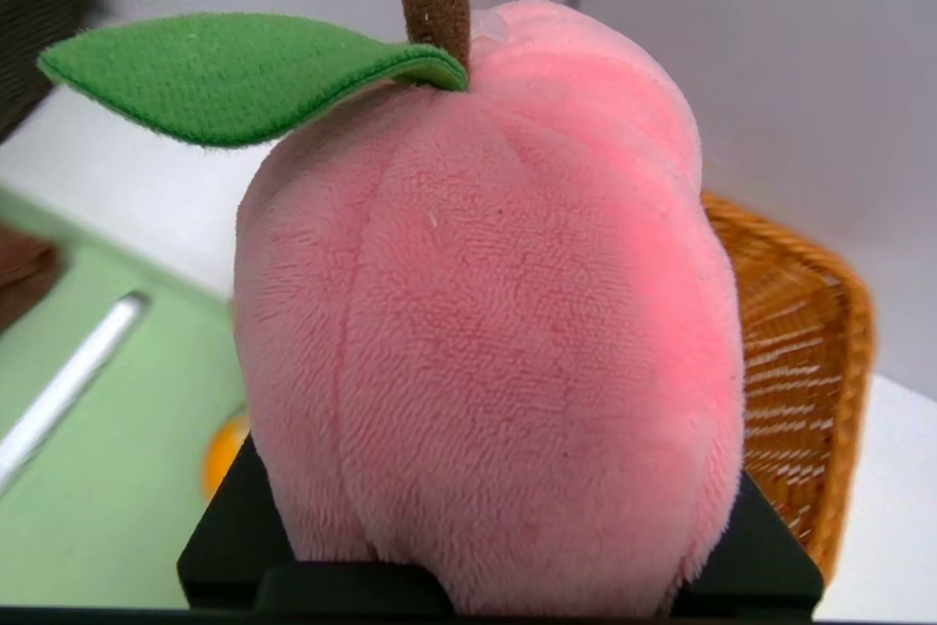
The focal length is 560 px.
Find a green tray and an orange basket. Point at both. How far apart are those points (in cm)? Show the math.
Green tray: at (76, 543), depth ≈ 28.8 cm
Orange basket: at (805, 306), depth ≈ 31.5 cm
Gap in the image plane ≈ 41.4 cm
Depth gap = 31.5 - 28.8 = 2.7 cm
Total distance = sqrt(gap in the image plane^2 + depth gap^2) = sqrt(41.4^2 + 2.7^2) = 41.5 cm
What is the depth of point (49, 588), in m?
0.279
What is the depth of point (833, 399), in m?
0.282
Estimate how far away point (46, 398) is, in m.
0.300
